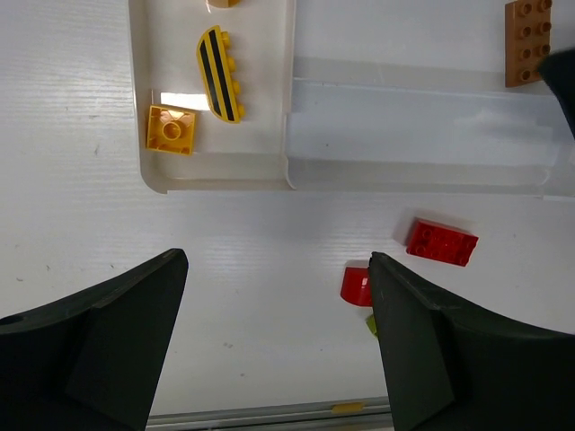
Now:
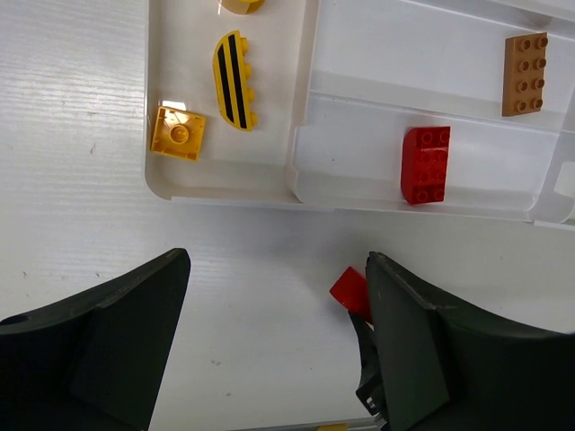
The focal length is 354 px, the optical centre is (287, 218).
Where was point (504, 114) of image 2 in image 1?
[507, 85]
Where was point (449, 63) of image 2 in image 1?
[443, 36]
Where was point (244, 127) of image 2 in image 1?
[232, 119]
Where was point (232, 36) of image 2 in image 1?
[212, 31]
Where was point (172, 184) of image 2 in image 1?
[170, 178]
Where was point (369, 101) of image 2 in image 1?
[360, 84]
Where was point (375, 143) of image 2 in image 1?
[370, 125]
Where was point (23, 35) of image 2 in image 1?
[25, 49]
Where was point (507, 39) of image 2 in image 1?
[506, 5]
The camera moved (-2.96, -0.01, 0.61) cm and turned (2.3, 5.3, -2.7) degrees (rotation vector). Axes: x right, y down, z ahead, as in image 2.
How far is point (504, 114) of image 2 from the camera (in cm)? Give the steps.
Same point in image 1: (507, 85)
Lens distortion: small
Corrected for the turn = (507, 85) rotated by (-2.3, -5.3, 2.7) degrees = (467, 116)
Shift in x = 467 − 504 = -37 px
Pixels from centre = 467 − 287 = 180 px
Depth = (focal length × move right − pixels from centre × move ahead) ÷ shift = (354 × (-2.96) − 180 × 0.61) ÷ (-37) = (-1047.84 − 109.8) ÷ (-37) = -1157.64 ÷ (-37) = 31.3 cm
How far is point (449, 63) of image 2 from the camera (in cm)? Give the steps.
Same point in image 1: (443, 36)
Lens distortion: small
Corrected for the turn = (443, 36) rotated by (-2.3, -5.3, 2.7) degrees = (410, 66)
Shift in x = 410 − 449 = -39 px
Pixels from centre = 410 − 287 = 123 px
Depth = (focal length × move right − pixels from centre × move ahead) ÷ shift = (354 × (-2.96) − 123 × 0.61) ÷ (-39) = (-1047.84 − 75.03) ÷ (-39) = -1122.87 ÷ (-39) = 28.8 cm
